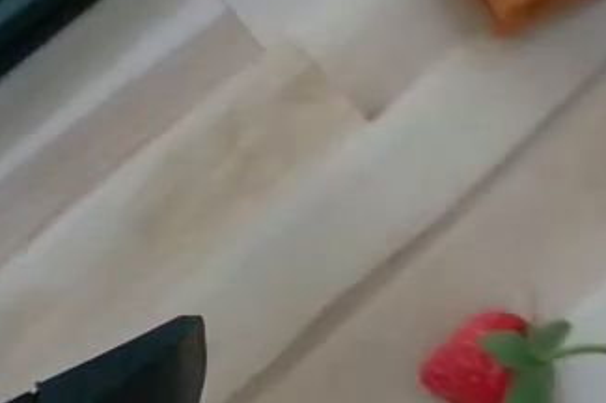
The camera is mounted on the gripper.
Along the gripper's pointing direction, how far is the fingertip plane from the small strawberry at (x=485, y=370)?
4.3 cm
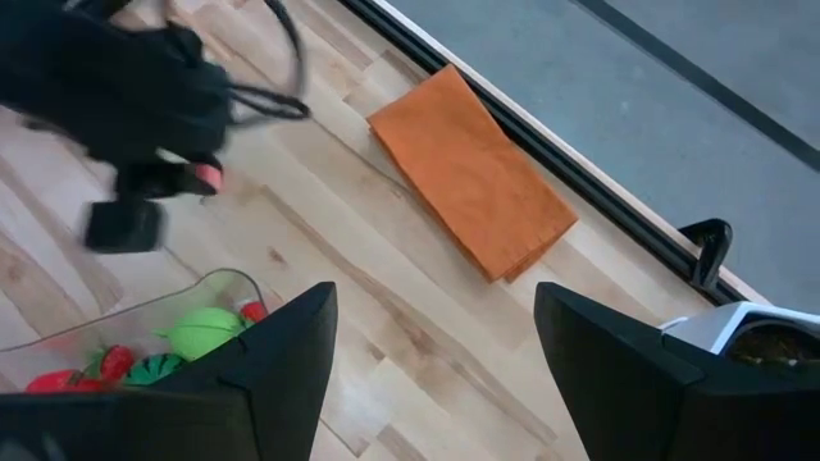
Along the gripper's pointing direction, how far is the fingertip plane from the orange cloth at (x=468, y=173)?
36.0 cm
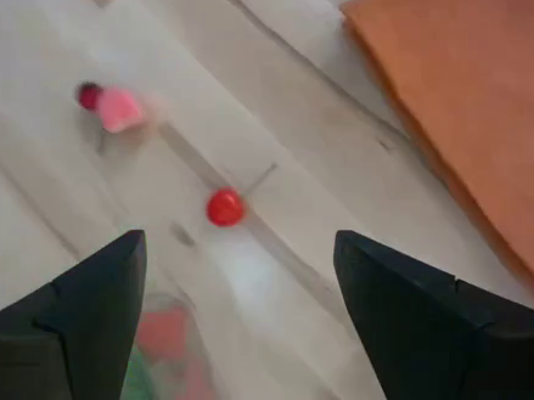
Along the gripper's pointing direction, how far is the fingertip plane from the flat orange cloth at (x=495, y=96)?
13.4 cm
